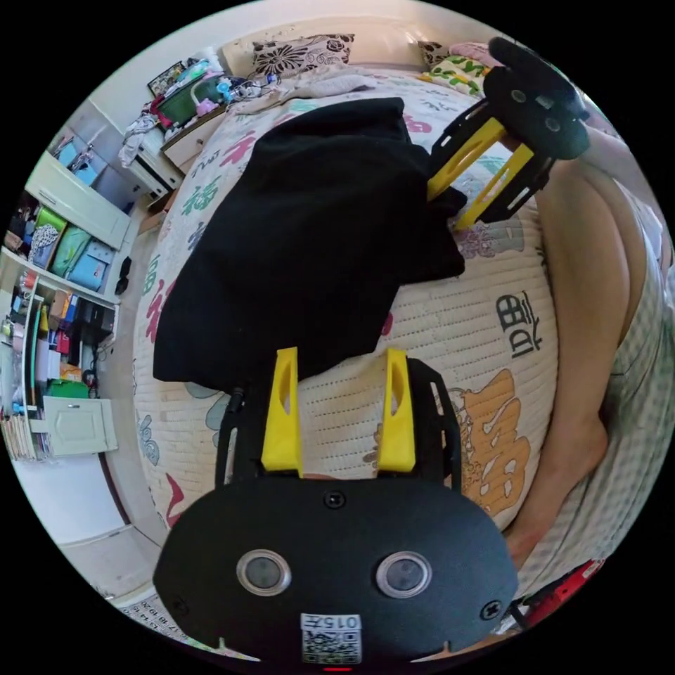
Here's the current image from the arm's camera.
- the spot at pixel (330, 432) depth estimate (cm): 19
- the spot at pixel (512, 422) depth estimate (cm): 16
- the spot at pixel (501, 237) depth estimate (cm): 19
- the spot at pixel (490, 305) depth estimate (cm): 18
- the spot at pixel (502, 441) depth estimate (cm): 16
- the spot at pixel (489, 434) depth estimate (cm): 17
